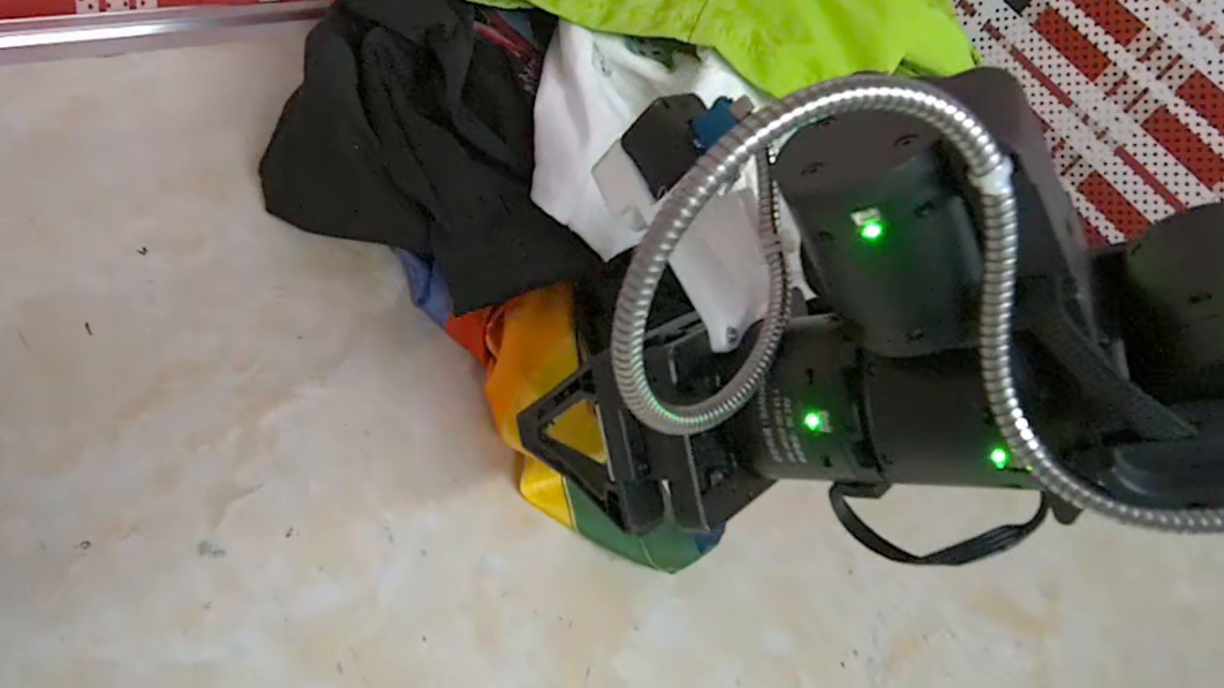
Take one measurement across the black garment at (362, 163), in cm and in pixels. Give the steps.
Actual size ≈ 14.4 cm
Edge pixels: (262, 184), (533, 129)
Size in the image = √((533 - 262)² + (184 - 129)²) = 277 px
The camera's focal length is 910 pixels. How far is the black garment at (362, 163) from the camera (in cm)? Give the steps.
Distance = focal length · actual size / size in the image = 910 · 14.4 / 277 = 47.3 cm
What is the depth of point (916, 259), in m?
0.25
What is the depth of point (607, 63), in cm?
49.1
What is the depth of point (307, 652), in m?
0.36
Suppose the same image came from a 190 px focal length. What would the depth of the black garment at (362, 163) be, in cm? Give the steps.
Distance = focal length · actual size / size in the image = 190 · 14.4 / 277 = 9.9 cm
